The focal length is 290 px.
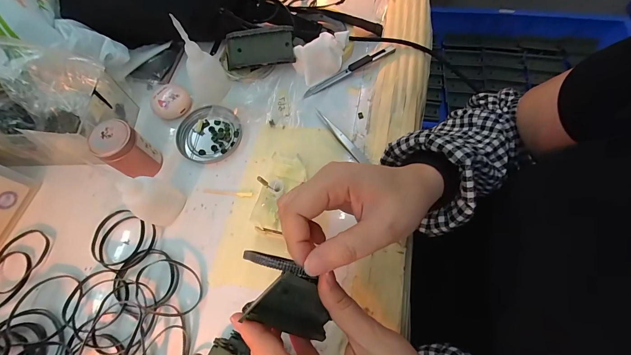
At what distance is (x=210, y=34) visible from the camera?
1.319 ft

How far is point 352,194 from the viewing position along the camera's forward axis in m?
0.198

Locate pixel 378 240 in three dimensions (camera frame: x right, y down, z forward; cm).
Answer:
(4.1, 4.1, 18.8)

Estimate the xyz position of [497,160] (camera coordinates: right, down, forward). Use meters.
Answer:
(0.175, -0.016, 0.278)

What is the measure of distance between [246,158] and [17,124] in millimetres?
257

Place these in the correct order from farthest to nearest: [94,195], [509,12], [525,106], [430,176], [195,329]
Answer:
[509,12]
[94,195]
[525,106]
[195,329]
[430,176]

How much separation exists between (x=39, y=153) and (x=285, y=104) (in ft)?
0.944

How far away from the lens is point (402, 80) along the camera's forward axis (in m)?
0.375

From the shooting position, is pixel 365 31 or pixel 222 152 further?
pixel 365 31

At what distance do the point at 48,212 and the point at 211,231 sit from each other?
0.648 ft

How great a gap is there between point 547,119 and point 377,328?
0.251 meters

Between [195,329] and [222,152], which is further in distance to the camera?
[222,152]

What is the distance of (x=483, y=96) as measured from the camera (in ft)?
1.130

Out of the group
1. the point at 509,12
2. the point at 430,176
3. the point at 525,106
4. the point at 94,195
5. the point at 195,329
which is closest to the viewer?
the point at 430,176

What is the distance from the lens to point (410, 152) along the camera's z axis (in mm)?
265

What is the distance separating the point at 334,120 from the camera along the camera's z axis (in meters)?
0.361

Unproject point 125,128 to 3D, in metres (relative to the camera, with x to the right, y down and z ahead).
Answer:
(-0.198, -0.051, 0.301)

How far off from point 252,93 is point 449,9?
2.114 feet

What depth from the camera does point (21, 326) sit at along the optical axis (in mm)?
284

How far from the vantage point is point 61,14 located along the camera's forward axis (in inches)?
14.65

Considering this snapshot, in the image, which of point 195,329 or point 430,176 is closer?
point 430,176

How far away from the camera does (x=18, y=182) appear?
1.092 feet

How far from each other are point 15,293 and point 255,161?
0.925ft
